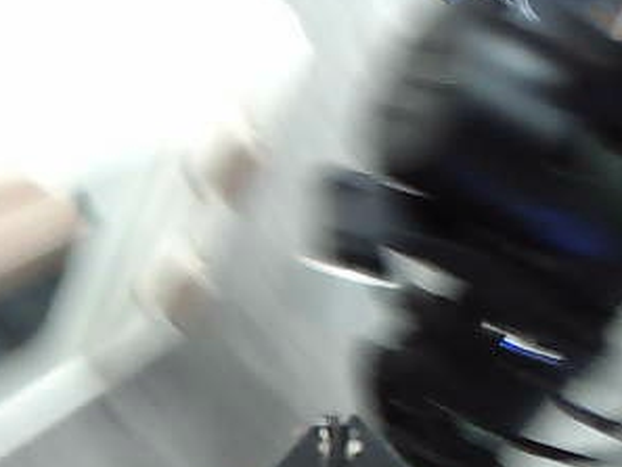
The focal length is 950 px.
hey which is further back, the surface at <298, 241> or the surface at <451, 128>
A: the surface at <451, 128> B: the surface at <298, 241>
B

Check: the surface at <225, 101> nearer than 20 cm to camera?
A: No B: Yes
A

Is the surface at <298, 449> out past 30 cm from the camera?
A: Yes B: No
B

Depth of the surface at <528, 189> from the viewer?
A: 43.9 cm B: 69.6 cm C: 17.5 cm D: 27.7 cm
D

Along the optical axis, what's the offset from the surface at <608, 176> to the surface at <210, 325>?
A: 14.4 cm B: 24.3 cm C: 41.0 cm
B

Find the real distance, not the image one, between the surface at <225, 101> and the surface at <608, 176>.
A: 9.9 cm B: 14.7 cm
B

Measure how far the surface at <298, 449> and the surface at <528, 189> are from each other.
A: 17.8 cm B: 9.1 cm
A

